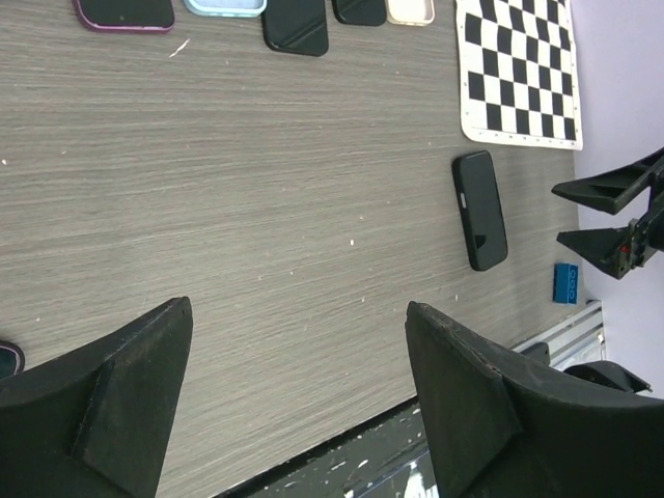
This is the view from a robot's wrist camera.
Which one is less deep in the scene, the spot at pixel (x=180, y=451) or the spot at pixel (x=44, y=248)?
spot at pixel (x=44, y=248)
Can you estimate how far the spot at pixel (x=44, y=248) is from the spot at pixel (x=180, y=451)? [centimeters] Leave out the unit.
19.0
how about the spot at pixel (x=423, y=392), is it farther than 20 centimeters from the camera
No
Is the spot at pixel (x=102, y=455) at a shallower depth than the spot at pixel (x=591, y=252)?
Yes
How far from the spot at pixel (x=423, y=392) is the spot at pixel (x=591, y=252)? [centimeters] Leave out the unit.
53.8
